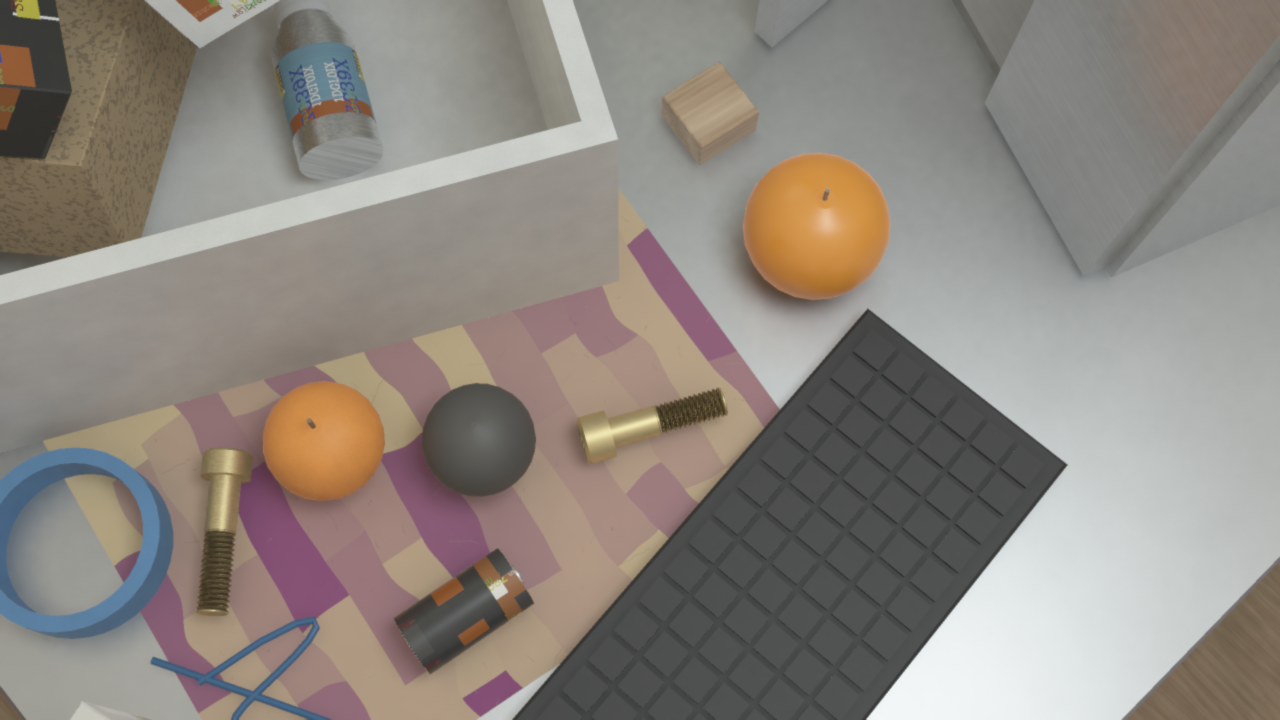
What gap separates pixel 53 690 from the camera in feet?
2.412

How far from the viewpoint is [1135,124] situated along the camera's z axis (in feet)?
2.269

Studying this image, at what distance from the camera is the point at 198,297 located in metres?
0.667

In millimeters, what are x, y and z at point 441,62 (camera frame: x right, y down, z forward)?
(-112, -167, 841)

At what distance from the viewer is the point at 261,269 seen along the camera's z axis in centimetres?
66.0

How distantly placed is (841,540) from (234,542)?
30.7cm

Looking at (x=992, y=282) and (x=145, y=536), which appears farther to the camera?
(x=992, y=282)

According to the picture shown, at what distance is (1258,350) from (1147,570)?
138 millimetres

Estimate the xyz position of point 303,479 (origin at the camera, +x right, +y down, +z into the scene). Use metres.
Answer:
(-0.163, 0.058, 0.724)

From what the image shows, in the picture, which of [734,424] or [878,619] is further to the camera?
[734,424]

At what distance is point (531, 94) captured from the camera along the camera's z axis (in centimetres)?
83.6

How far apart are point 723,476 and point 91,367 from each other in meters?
0.311

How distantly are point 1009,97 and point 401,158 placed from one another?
0.332 meters

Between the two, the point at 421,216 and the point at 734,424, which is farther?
the point at 734,424

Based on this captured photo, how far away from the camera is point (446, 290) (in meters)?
0.745

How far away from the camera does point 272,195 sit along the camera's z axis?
2.674 feet

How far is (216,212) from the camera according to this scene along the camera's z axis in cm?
81.1

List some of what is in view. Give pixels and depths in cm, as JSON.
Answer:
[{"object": "bolt", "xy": [645, 423], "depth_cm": 76.0}, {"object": "bottle", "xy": [323, 92], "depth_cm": 78.4}]
